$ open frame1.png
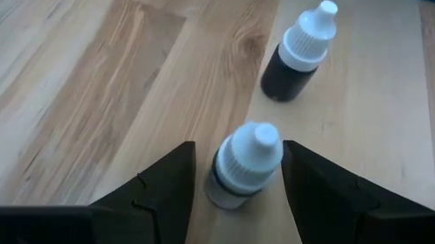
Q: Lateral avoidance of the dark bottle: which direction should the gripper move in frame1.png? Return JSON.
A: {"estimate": "left"}
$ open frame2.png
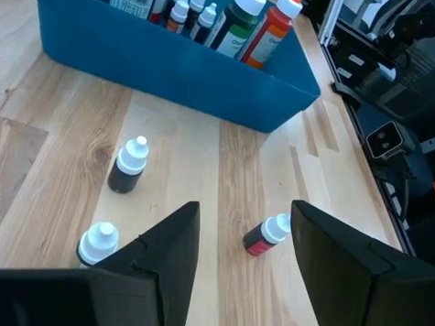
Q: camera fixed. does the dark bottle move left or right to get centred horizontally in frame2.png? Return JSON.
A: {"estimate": "right"}
